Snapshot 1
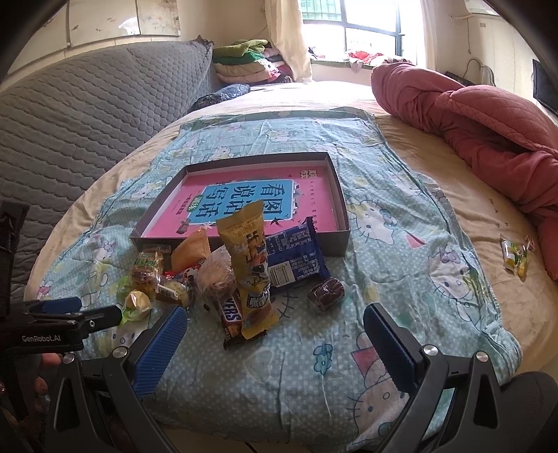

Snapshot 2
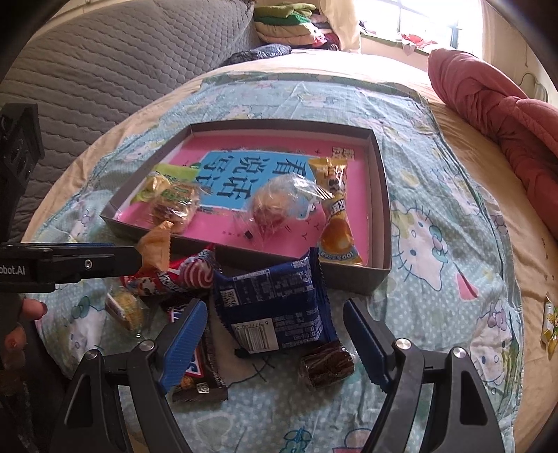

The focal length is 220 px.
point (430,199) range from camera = 21.1 centimetres.
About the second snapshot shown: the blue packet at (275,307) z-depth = 12.0 centimetres.
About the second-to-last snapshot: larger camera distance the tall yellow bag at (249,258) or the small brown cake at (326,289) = The small brown cake.
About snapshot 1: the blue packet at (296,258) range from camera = 20.5 centimetres.
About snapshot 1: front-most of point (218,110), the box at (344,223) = The box at (344,223).
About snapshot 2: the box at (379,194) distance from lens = 18.5 centimetres.
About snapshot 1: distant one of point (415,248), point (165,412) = Point (415,248).
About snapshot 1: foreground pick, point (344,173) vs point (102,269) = Point (102,269).
